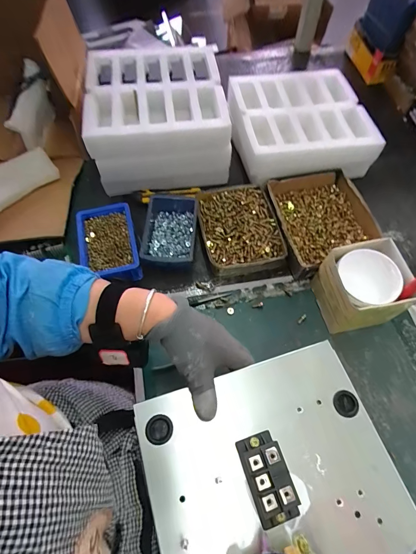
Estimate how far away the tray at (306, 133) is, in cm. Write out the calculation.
Edges: (232, 140), (385, 140)
Actual size ≈ 33.0 cm
Apparent size = 385 − 232 = 153 px
Focal length ≈ 310 px
Distance from the camera = focal length × actual size ÷ apparent size = 310 × 33.0 ÷ 153 = 66.9 cm
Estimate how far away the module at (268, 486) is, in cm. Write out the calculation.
Edges: (252, 436), (284, 523)
Actual size ≈ 9.4 cm
Apparent size = √((284 − 252)² + (523 − 436)²) = 93 px
Distance from the camera = focal length × actual size ÷ apparent size = 310 × 9.4 ÷ 93 = 31.3 cm
